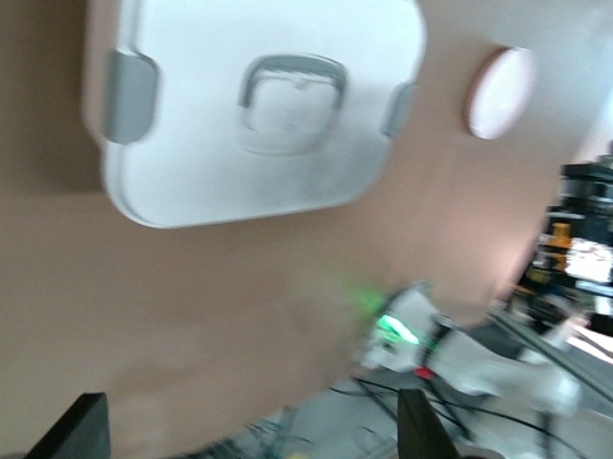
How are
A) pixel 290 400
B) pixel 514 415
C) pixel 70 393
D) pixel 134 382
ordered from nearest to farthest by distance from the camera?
pixel 70 393
pixel 134 382
pixel 514 415
pixel 290 400

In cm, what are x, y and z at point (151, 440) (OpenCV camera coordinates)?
(-26.5, 36.0, 83.2)

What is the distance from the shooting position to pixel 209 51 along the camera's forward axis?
36.8 cm

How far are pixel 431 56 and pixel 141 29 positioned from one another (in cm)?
56.4

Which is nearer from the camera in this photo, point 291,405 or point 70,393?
point 70,393

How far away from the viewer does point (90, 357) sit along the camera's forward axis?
0.650 meters

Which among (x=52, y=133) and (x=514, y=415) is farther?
(x=514, y=415)

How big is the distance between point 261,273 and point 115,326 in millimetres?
239

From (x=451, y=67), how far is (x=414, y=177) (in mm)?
210

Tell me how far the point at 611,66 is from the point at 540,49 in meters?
0.408

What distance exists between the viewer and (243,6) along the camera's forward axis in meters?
0.367

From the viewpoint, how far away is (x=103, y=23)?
37.2 centimetres

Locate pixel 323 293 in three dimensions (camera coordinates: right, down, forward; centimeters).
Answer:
(3.2, 12.3, 94.6)

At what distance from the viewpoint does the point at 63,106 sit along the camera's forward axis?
1.516 ft

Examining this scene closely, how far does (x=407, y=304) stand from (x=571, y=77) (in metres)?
0.652

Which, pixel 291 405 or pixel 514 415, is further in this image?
pixel 291 405

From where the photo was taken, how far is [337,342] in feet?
3.559

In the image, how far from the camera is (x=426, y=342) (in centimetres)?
108.7

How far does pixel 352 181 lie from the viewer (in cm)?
57.2

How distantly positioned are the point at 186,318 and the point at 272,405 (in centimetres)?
40.6

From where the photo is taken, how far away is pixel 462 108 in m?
0.917

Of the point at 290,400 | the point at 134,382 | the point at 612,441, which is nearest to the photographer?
the point at 134,382

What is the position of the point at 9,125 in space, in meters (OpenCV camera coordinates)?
(-0.276, -0.096, 0.439)
